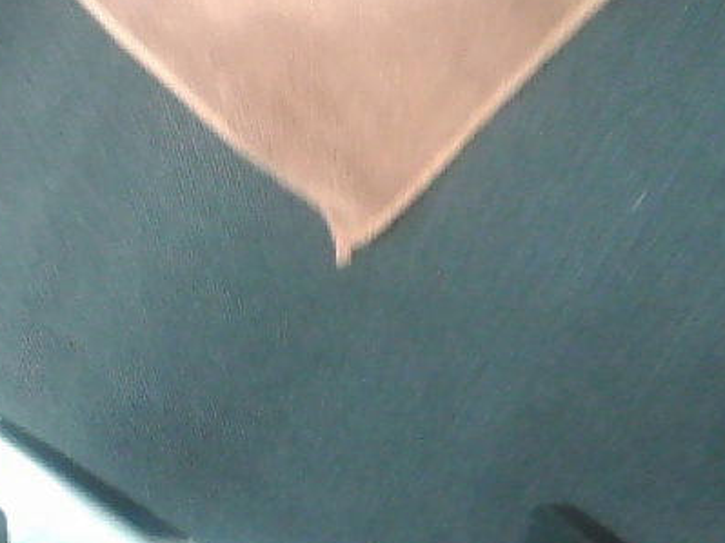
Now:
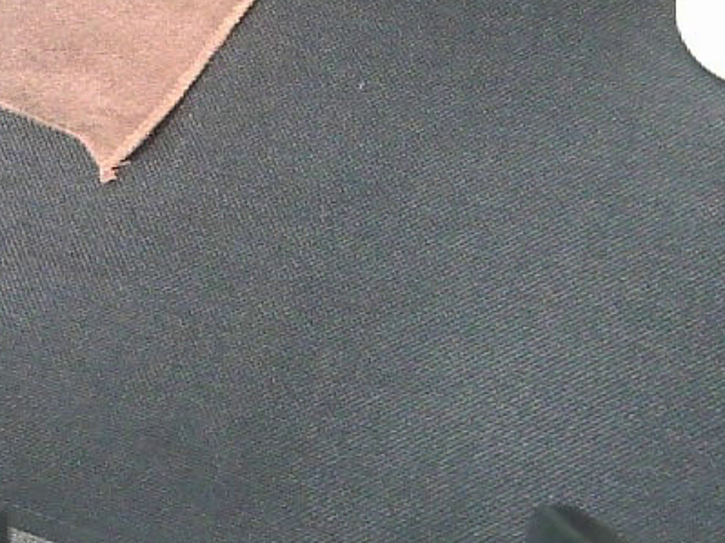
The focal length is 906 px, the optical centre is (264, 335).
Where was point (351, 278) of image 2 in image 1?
[576, 420]
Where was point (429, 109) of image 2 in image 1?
[712, 244]
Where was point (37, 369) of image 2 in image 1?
[254, 434]
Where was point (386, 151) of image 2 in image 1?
[648, 285]
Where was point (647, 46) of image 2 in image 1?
out of view
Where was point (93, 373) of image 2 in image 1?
[305, 451]
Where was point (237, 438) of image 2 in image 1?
out of view
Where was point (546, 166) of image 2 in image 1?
out of view
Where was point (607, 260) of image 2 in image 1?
out of view
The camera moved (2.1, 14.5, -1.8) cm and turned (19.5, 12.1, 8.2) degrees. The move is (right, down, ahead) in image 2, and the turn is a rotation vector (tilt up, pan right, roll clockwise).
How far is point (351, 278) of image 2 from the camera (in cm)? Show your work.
In image 1: (576, 420)
Lens distortion: small
Without the rotation = (576, 420) rotated by (-19.5, -12.1, -8.2) degrees = (422, 706)
Shift in y = 706 - 278 = 428 px
Pixels from centre = 706 - 335 = 371 px
Depth = (focal length * move down - pixels from centre * move ahead) / shift = (906 * 14.5 - 371 * (-1.8)) / 428 = (13137 - (-667.8)) / 428 = 13804.8 / 428 = 32.3 cm
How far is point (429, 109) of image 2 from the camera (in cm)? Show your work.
In image 1: (712, 244)
Lens distortion: small
Without the rotation = (712, 244) rotated by (-19.5, -12.1, -8.2) degrees = (502, 505)
Shift in y = 505 - 109 = 396 px
Pixels from centre = 505 - 335 = 170 px
Depth = (focal length * move down - pixels from centre * move ahead) / shift = (906 * 14.5 - 170 * (-1.8)) / 396 = (13137 - (-306)) / 396 = 13443 / 396 = 33.9 cm
